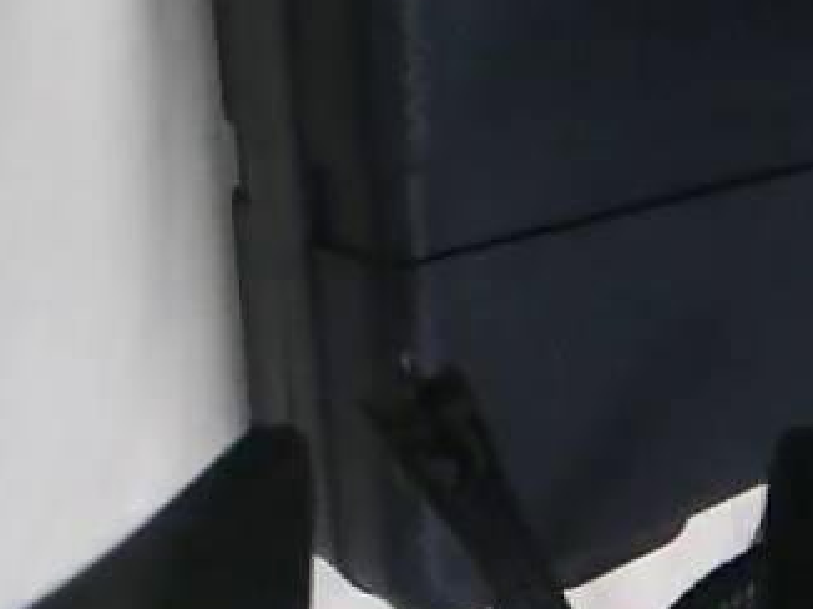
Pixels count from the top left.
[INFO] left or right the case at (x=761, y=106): right
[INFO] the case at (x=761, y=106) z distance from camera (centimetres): 20
